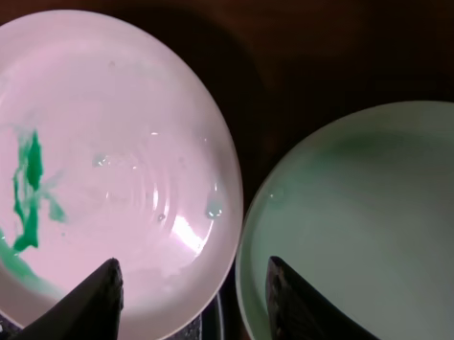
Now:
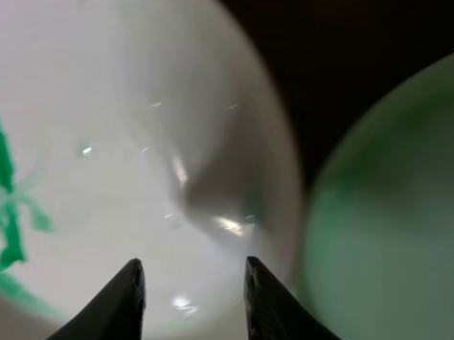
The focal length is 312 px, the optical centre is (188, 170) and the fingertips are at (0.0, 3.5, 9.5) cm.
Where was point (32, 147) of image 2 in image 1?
[58, 157]
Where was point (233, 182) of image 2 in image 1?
[200, 192]
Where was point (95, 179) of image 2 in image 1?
[103, 183]
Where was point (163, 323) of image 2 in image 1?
[142, 298]
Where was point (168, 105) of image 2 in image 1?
[163, 135]
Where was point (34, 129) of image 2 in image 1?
[62, 144]
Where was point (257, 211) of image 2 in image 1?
[218, 214]
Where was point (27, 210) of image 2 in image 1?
[47, 203]
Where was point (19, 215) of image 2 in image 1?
[39, 207]
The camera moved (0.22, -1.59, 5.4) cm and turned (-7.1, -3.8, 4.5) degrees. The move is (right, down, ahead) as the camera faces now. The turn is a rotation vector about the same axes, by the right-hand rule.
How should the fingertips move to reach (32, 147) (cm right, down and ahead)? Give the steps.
In image 1: (58, 157)
Lens distortion: small
Without the rotation = (58, 157) rotated by (7.1, 3.8, -4.5) degrees = (78, 128)
Disparity in x = 78 − 32 = 46 px
Pixels from centre = 78 − 188 = -110 px
Depth = (focal length × move right − pixels from centre × move ahead) ÷ disparity = (312 × 0.22 − (-110) × 5.4) ÷ 46 = (68.64 − (-594)) ÷ 46 = 662.64 ÷ 46 = 14.4 cm
Right of the camera = (x − centre x) × depth ÷ focal length = (32 − 188) × 14.4 ÷ 312 = -7.2 cm
Down from the camera = (y − centre y) × depth ÷ focal length = (147 − 170) × 14.4 ÷ 312 = -1.1 cm
From the fingertips = (right, down, depth) − fingertips = (-7.2, -1.1, 14.4) − (0.0, 3.5, 9.5) = (-7.2, -4.6, 4.9) cm
Between the fingers? no
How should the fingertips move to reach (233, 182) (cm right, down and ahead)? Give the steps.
In image 1: (200, 192)
Lens distortion: small
Without the rotation = (200, 192) rotated by (7.1, 3.8, -4.5) degrees = (221, 151)
Disparity in y = 151 − 182 = -31 px
Pixels from centre = 151 − 170 = -19 px
Depth = (focal length × move down − pixels from centre × move ahead) ÷ disparity = (312 × (-1.59) − (-19) × 5.4) ÷ (-31) = (-496.08 − (-102.6)) ÷ (-31) = -393.48 ÷ (-31) = 12.7 cm
Right of the camera = (x − centre x) × depth ÷ focal length = (233 − 188) × 12.7 ÷ 312 = 1.8 cm
Down from the camera = (y − centre y) × depth ÷ focal length = (182 − 170) × 12.7 ÷ 312 = 0.5 cm
From the fingertips = (right, down, depth) − fingertips = (1.8, 0.5, 12.7) − (0.0, 3.5, 9.5) = (1.8, -3.0, 3.2) cm
Between the fingers? no
